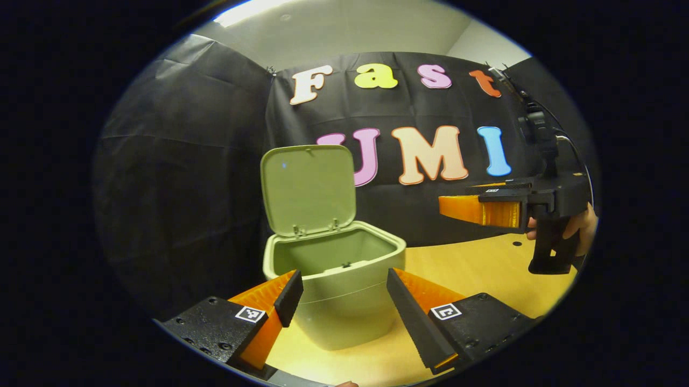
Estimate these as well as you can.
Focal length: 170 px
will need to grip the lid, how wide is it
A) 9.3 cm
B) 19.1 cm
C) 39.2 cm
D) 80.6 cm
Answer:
B
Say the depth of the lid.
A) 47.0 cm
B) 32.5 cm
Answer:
B
